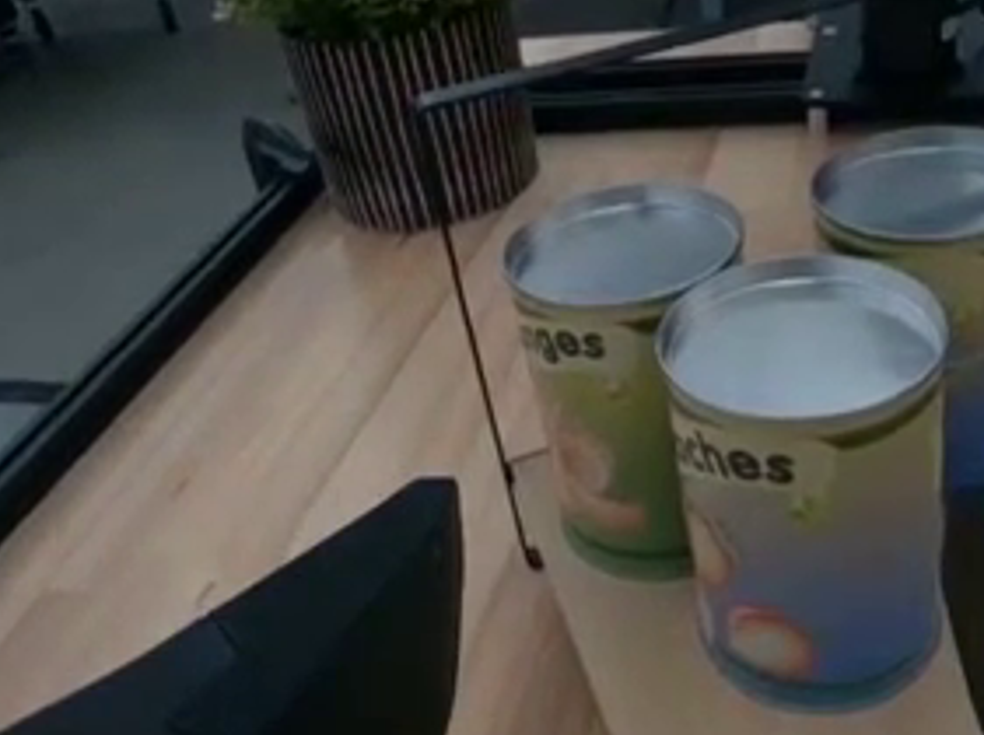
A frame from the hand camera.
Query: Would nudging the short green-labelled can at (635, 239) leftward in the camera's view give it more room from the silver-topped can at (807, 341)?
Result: yes
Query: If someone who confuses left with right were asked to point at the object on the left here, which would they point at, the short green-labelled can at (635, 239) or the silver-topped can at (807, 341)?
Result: the silver-topped can
